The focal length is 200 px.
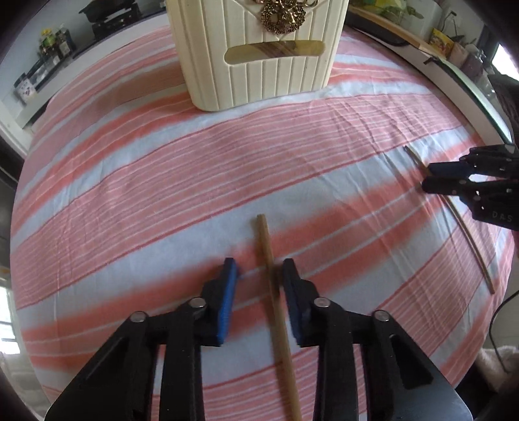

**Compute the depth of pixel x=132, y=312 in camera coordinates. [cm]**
Roughly 10.7 centimetres

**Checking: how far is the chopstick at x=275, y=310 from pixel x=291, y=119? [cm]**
Roughly 15.4 centimetres

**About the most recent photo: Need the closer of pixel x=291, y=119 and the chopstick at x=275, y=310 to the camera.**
The chopstick at x=275, y=310

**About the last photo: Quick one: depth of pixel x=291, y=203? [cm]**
Roughly 13.6 centimetres

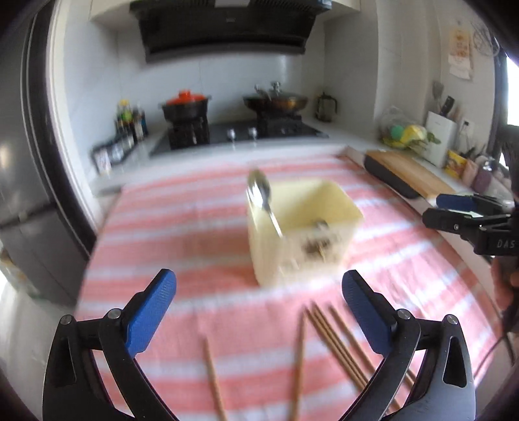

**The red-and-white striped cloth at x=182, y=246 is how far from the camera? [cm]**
Roughly 37.8 centimetres

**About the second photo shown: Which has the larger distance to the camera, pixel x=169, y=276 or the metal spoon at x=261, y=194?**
The metal spoon at x=261, y=194

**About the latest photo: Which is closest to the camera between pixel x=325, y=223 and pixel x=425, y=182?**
Pixel x=325, y=223

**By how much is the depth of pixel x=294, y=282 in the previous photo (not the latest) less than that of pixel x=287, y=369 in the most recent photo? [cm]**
11.1 centimetres

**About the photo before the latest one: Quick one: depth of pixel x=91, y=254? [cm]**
Roughly 11.9 centimetres

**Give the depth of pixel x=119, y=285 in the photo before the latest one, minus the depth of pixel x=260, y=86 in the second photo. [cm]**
-88.6 centimetres

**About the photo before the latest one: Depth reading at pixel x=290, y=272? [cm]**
Roughly 10.1 centimetres

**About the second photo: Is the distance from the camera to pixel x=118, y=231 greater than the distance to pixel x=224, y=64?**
No

